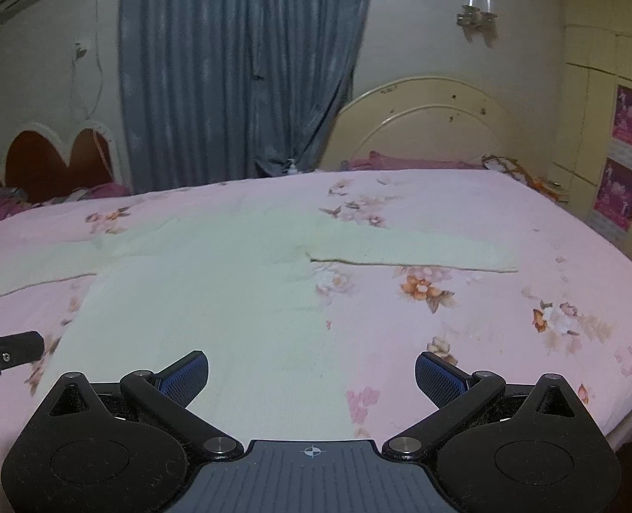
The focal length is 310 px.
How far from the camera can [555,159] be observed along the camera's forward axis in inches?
82.60

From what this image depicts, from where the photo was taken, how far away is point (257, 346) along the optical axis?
0.345 metres

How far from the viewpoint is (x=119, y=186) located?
5.518ft

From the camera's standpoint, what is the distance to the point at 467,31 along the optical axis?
157.0 cm

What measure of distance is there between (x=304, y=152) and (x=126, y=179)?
3.738 ft

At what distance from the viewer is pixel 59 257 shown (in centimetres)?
49.9

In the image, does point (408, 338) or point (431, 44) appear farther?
point (431, 44)

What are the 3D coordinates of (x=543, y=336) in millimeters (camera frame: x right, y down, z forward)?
(318, 105, 345)

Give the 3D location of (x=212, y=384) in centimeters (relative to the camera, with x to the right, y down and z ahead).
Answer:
(-10.9, 13.3, 29.6)

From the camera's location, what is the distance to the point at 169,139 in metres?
1.622

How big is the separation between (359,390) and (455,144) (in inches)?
83.95

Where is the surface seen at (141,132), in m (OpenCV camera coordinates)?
(-1.027, -0.754, 1.554)

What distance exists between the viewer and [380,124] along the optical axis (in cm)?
183.7

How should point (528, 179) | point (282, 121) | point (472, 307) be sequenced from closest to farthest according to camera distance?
point (472, 307) < point (282, 121) < point (528, 179)

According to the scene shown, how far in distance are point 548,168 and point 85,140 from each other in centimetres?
358.6

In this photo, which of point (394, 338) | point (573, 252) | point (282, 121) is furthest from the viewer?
point (282, 121)

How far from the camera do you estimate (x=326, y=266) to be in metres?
0.495

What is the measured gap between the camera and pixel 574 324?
1.166ft

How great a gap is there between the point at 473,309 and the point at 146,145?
6.159 feet

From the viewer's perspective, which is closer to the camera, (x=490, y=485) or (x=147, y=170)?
(x=490, y=485)

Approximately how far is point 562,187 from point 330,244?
8.839ft

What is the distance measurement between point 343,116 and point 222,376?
5.867ft

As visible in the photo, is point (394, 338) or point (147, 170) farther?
point (147, 170)
